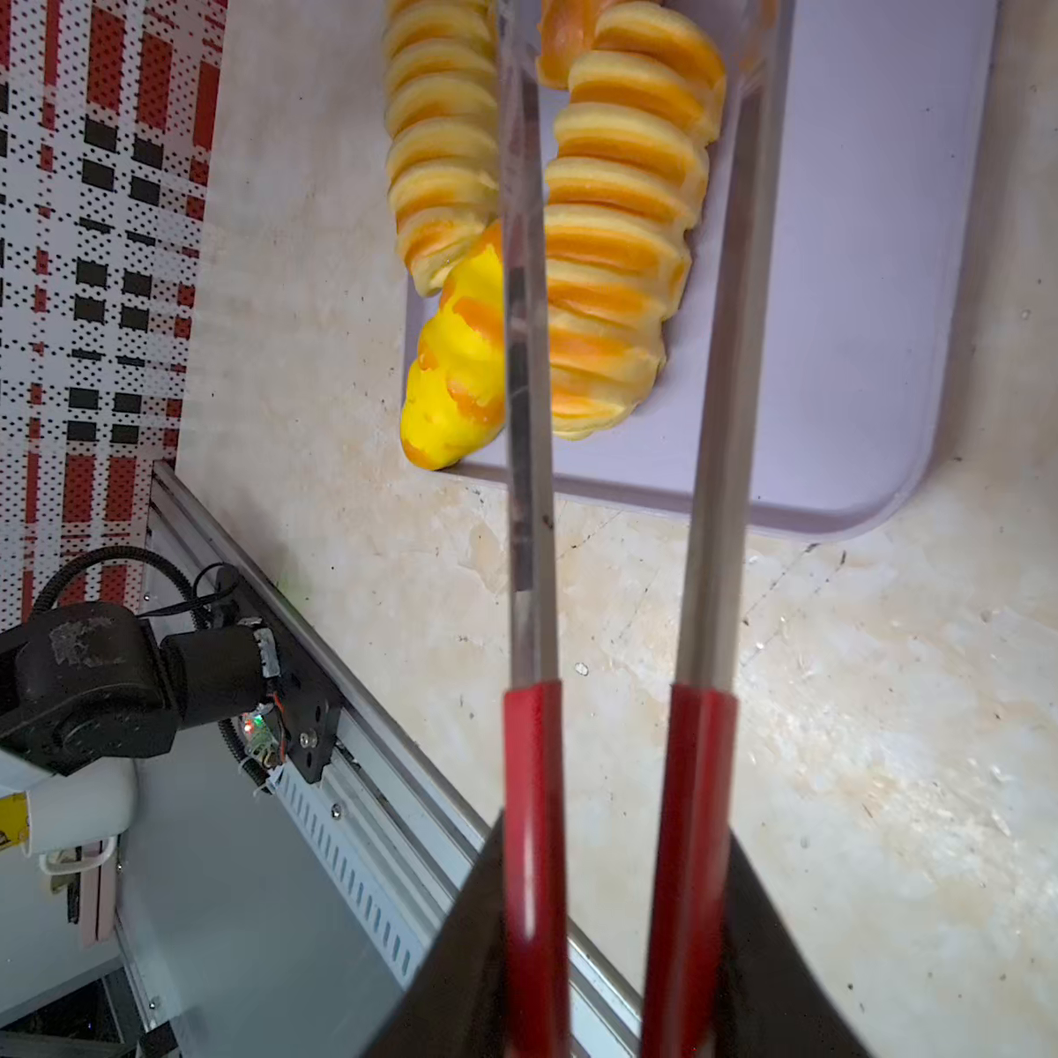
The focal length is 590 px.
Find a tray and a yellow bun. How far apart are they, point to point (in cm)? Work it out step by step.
Tray: pixel (889, 60), depth ≈ 18.6 cm
Yellow bun: pixel (624, 78), depth ≈ 20.1 cm
Gap across the image ≈ 8.3 cm
Depth gap = 20.1 − 18.6 = 1.5 cm
Distance = √(gap across the image² + depth gap²) = √(8.3² + 1.5²) = 8.4 cm
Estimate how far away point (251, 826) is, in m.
0.489
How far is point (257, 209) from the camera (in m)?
0.469
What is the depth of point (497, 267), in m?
0.251
